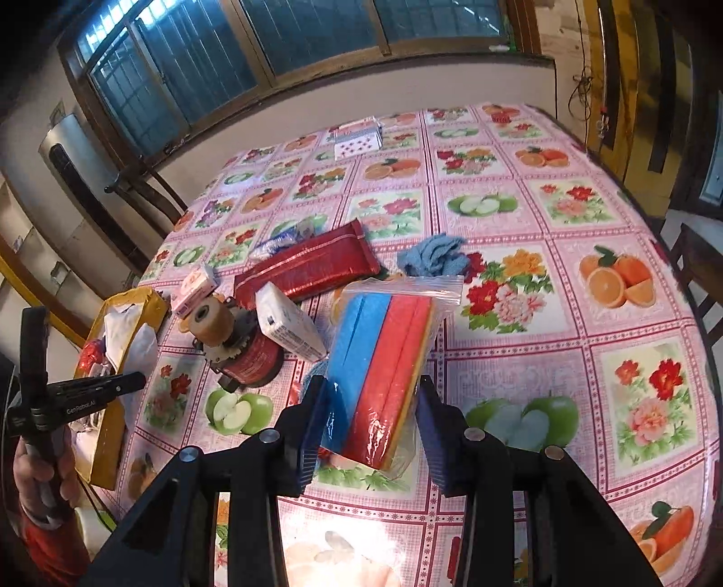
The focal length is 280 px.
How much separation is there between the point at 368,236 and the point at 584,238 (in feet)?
0.813

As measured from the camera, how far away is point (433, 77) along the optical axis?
89.2cm

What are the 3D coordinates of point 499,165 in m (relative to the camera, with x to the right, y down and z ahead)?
(0.190, -0.213, 0.335)

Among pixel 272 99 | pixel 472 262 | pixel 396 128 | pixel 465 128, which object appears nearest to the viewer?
pixel 472 262

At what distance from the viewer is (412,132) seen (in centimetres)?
46.9

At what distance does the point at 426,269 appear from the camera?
0.223m

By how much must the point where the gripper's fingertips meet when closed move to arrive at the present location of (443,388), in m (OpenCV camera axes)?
(0.055, 0.021, 0.068)

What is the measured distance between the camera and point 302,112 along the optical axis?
3.583ft

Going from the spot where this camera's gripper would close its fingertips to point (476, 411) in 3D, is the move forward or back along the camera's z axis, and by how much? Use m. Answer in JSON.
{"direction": "forward", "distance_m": 0.051}

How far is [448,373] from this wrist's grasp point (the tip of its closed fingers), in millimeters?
95

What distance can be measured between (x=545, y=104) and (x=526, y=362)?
1.428 metres

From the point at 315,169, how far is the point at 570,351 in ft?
1.636

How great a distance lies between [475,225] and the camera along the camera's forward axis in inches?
10.98

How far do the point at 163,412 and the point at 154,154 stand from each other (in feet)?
6.666

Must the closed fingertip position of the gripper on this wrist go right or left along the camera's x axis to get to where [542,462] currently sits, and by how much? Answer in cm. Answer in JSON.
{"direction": "right", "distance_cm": 4.9}

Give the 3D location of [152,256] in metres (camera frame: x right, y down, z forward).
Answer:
(-1.606, -0.402, 1.572)

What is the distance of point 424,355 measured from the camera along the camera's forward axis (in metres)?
0.116

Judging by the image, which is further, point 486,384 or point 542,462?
point 486,384

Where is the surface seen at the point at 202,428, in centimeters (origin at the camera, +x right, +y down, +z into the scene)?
(-16.9, 11.9, 22.7)

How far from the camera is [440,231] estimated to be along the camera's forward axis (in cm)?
28.7

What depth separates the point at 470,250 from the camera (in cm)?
26.2

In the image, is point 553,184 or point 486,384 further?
point 553,184

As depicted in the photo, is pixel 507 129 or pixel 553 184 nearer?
pixel 553 184

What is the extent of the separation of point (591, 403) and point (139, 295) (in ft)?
1.978

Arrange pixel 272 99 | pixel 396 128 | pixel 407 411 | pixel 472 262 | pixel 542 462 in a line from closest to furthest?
pixel 542 462 → pixel 407 411 → pixel 472 262 → pixel 396 128 → pixel 272 99

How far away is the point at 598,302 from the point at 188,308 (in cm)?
47.9

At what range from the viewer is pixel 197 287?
327 mm
